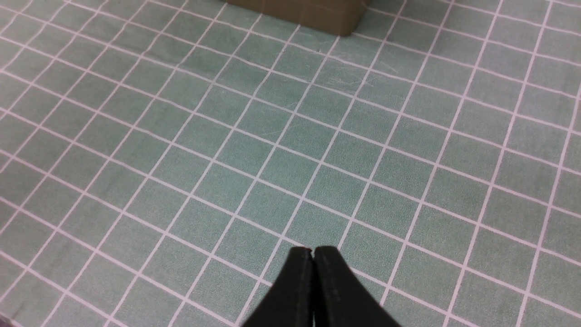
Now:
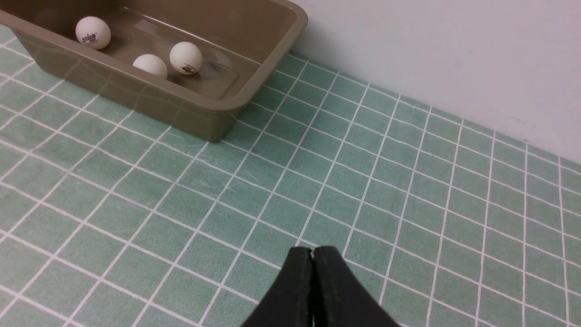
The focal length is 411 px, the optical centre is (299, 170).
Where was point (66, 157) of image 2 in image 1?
[208, 68]
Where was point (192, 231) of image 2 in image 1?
[334, 130]
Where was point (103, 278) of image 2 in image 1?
[258, 177]
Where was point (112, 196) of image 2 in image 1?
[255, 101]
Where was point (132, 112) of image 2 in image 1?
[261, 16]
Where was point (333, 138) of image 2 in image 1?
[484, 13]
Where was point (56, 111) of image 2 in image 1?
[192, 25]
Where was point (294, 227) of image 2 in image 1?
[443, 118]
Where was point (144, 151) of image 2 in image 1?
[277, 55]
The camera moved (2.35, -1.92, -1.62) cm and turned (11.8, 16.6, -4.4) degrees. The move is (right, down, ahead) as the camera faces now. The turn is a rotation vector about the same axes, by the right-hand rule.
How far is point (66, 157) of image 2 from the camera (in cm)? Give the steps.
Same point in image 1: (208, 68)
Lens distortion: small
Corrected for the turn = (208, 68) rotated by (-11.8, -16.6, 4.4) degrees = (82, 137)
Disparity in y = 137 - 157 = -20 px
Pixels from centre = 137 - 170 = -33 px
Depth = (focal length × move down - pixels from centre × move ahead) / disparity = (411 × (-1.92) - (-33) × (-1.62)) / (-20) = (-789.12 - 53.46) / (-20) = -842.58 / (-20) = 42.1 cm
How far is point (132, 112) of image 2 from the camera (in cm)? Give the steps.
Same point in image 1: (261, 16)
Lens distortion: small
Corrected for the turn = (261, 16) rotated by (-11.8, -16.6, 4.4) degrees = (149, 93)
Disparity in y = 93 - 112 = -19 px
Pixels from centre = 93 - 170 = -77 px
Depth = (focal length × move down - pixels from centre × move ahead) / disparity = (411 × (-1.92) - (-77) × (-1.62)) / (-19) = (-789.12 - 124.74) / (-19) = -913.86 / (-19) = 48.1 cm
